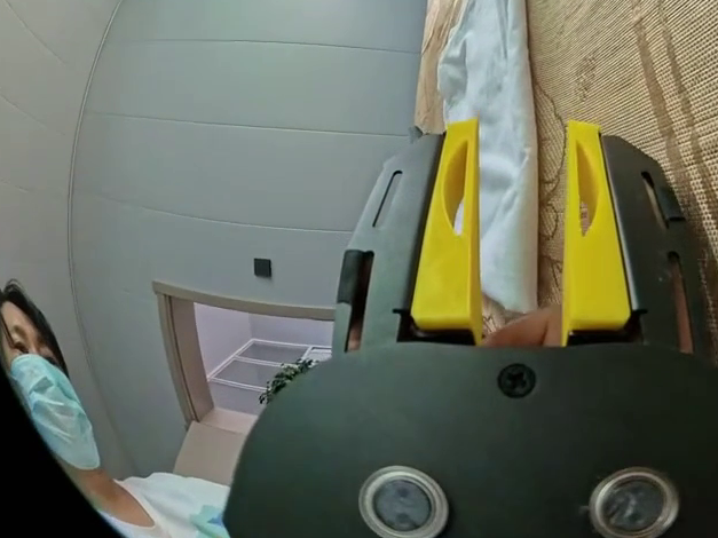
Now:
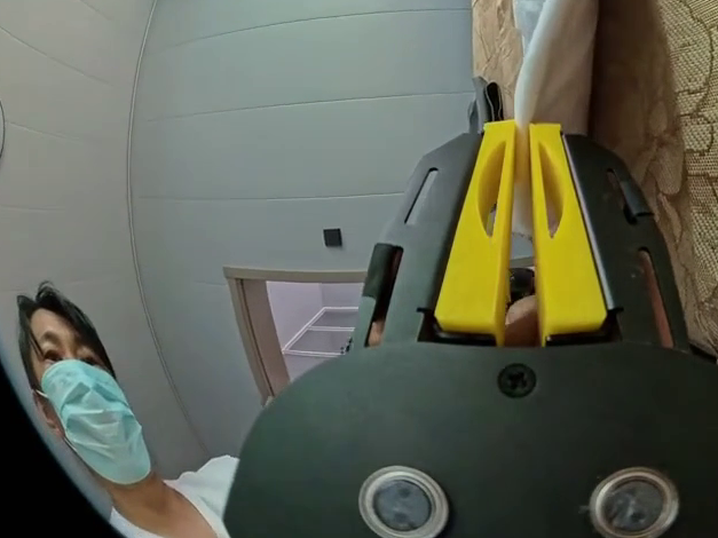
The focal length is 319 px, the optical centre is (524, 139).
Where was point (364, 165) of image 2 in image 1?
[301, 198]
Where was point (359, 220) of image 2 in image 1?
[289, 253]
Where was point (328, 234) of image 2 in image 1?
[258, 263]
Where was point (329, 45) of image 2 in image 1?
[281, 71]
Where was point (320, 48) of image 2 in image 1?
[272, 73]
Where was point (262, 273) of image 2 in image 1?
[192, 293]
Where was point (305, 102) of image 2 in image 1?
[250, 126]
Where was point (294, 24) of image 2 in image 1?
[251, 45]
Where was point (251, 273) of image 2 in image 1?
[180, 291]
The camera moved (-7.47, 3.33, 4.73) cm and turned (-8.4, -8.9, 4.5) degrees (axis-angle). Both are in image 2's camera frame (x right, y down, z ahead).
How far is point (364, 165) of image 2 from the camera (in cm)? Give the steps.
In image 1: (301, 198)
Lens distortion: too large to triangulate
Estimated depth: about 219.7 cm
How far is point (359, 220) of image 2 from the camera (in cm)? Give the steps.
In image 1: (289, 253)
Lens distortion: too large to triangulate
Estimated depth: about 215.9 cm
